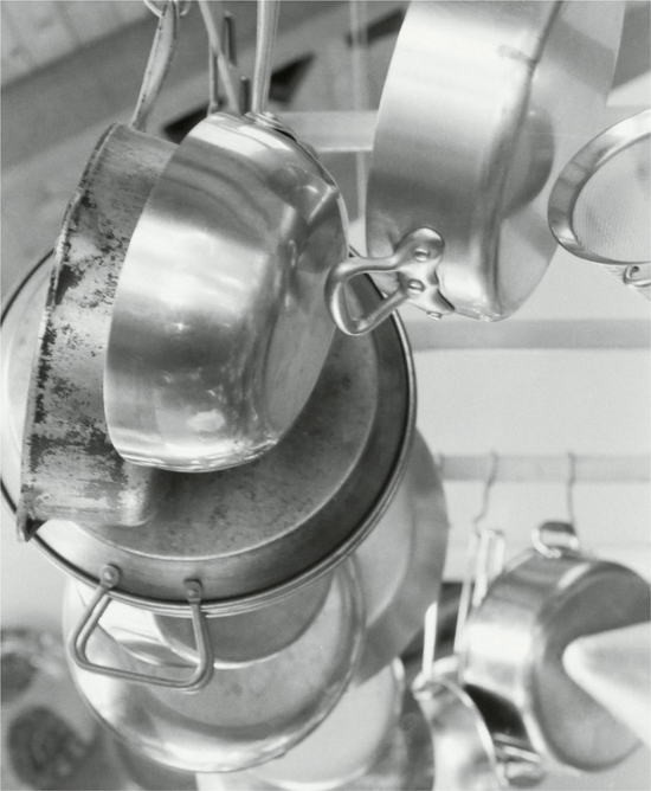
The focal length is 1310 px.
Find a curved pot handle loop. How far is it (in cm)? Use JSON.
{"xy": [130, 675], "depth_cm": 95.5}
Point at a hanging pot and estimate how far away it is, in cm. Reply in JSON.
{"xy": [230, 682], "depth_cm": 122.6}
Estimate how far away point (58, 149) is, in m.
1.509
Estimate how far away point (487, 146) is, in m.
0.835
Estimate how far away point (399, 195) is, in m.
0.864
